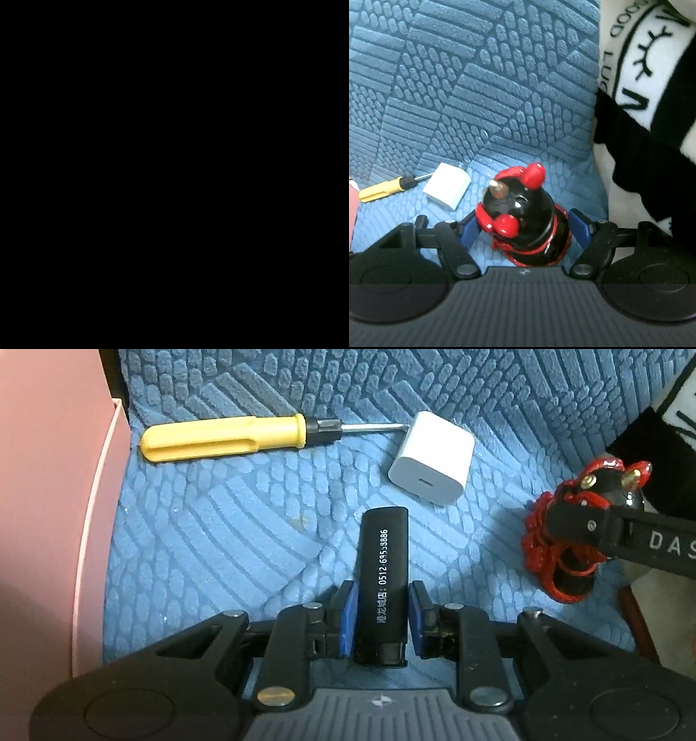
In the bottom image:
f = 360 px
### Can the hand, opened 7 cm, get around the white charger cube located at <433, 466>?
Yep.

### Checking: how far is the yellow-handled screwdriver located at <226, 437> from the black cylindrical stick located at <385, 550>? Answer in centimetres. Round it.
10 cm.

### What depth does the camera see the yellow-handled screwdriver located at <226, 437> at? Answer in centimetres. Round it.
17 cm.

